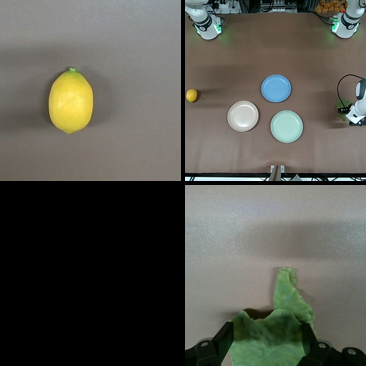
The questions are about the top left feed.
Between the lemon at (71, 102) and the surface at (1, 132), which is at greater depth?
Looks like the surface at (1, 132).

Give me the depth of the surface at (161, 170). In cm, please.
It's 47.2 cm away.

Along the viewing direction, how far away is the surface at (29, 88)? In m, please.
Around 0.438 m.

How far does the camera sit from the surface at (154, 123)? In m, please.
Estimated at 0.452 m.

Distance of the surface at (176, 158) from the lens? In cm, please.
It's roughly 46.6 cm from the lens.

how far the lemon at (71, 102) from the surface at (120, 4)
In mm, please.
Around 156 mm.

